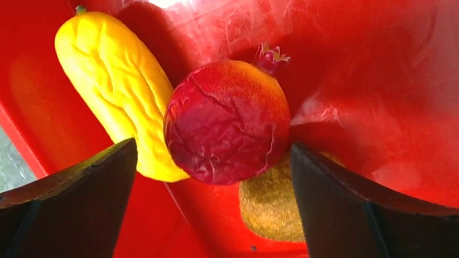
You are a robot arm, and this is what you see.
**Question:** What's the distance from the claw tips to the red round fruit located at (227, 121) (m)? No need to be exact. Answer in JSON.
**Answer:** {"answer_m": 0.02}

